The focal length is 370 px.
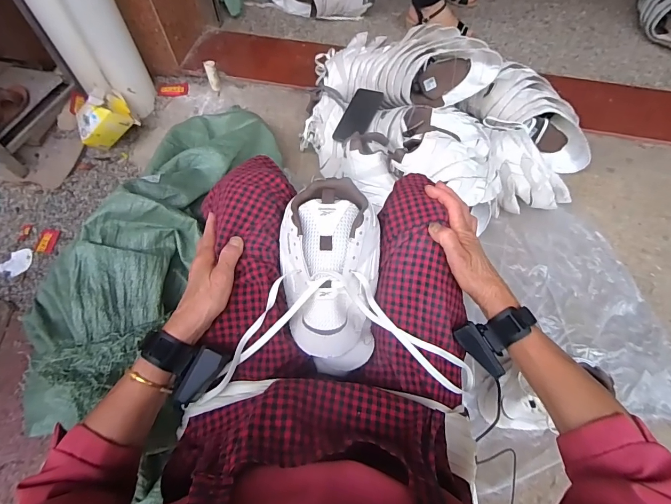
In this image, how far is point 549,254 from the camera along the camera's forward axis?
88.2 centimetres

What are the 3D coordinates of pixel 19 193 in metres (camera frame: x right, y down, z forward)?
(-0.874, -0.161, 1.024)

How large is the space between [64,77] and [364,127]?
95.1 centimetres

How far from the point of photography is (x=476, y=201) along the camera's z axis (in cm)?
75.0

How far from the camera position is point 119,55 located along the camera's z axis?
0.989m

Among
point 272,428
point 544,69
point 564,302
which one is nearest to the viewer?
point 272,428

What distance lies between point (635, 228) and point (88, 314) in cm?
116.7

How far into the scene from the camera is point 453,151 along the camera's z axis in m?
0.707

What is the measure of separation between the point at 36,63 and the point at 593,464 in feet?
5.556

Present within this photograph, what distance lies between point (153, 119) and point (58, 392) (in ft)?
2.790

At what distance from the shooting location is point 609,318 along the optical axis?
83.5 centimetres

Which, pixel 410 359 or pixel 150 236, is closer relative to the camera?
pixel 410 359

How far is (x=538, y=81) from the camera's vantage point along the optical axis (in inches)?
36.16

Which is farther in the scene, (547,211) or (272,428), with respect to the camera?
(547,211)

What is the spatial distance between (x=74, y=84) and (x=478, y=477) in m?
1.481

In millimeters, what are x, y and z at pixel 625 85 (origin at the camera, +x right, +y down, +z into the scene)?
(832, -477, 1061)

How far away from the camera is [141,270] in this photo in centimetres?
55.8

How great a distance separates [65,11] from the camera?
0.901 metres

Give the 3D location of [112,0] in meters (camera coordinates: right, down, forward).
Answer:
(-0.546, -0.613, 0.905)

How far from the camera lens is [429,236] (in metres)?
0.468

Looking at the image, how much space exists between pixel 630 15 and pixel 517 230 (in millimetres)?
931

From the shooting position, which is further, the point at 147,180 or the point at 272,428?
the point at 147,180

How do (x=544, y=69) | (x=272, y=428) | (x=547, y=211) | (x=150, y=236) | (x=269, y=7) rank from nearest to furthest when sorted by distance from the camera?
(x=272, y=428), (x=150, y=236), (x=547, y=211), (x=544, y=69), (x=269, y=7)
